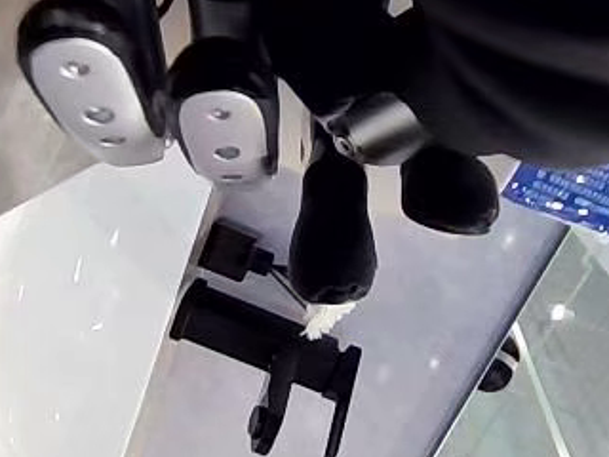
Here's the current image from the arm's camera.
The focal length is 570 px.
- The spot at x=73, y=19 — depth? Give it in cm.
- 9.0 centimetres or so.
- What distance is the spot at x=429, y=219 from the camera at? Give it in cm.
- Looks like 9.5 centimetres.
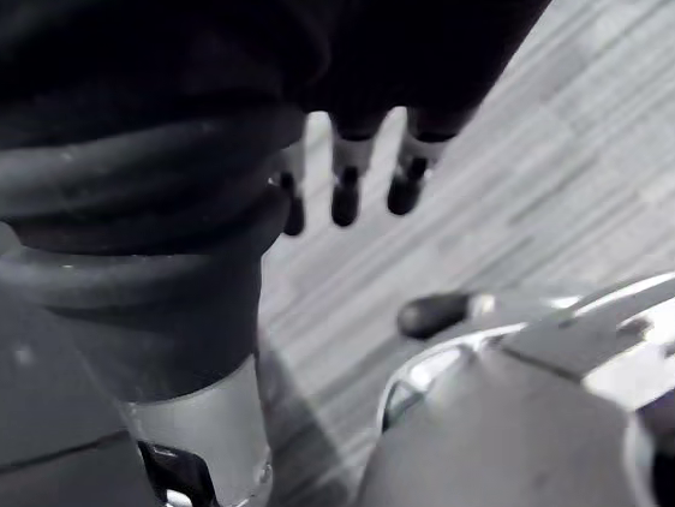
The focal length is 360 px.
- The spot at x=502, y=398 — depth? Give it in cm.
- 10.7 centimetres or so.
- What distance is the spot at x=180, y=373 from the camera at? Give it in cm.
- Looks like 6.7 centimetres.
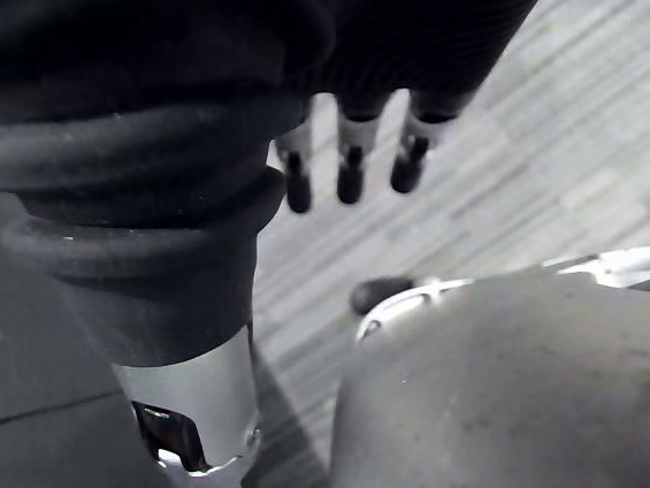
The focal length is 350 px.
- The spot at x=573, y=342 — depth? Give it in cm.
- 10.4 centimetres or so.
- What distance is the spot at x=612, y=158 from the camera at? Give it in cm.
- Looks like 50.0 centimetres.
